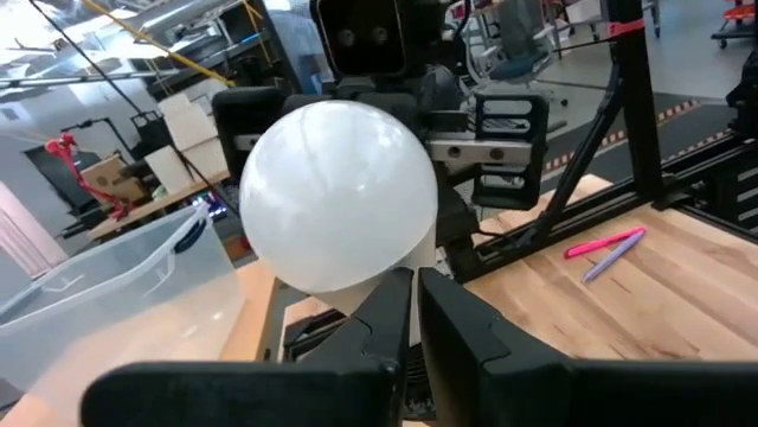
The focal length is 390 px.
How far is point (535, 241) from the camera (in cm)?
71.5
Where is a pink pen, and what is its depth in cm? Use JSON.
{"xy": [575, 250], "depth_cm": 66.8}
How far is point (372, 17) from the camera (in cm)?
20.1
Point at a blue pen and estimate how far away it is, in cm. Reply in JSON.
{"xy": [630, 242], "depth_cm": 63.3}
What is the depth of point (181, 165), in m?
2.255
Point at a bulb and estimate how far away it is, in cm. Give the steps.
Position in the image: (338, 185)
Edges: (247, 237), (423, 149)
Size in pixels = √((423 − 247)² + (237 − 149)²) = 197 px
Real size ≈ 6.5 cm
Depth = focal length × real size ÷ size in pixels = 390 × 6.5 ÷ 197 = 12.9 cm
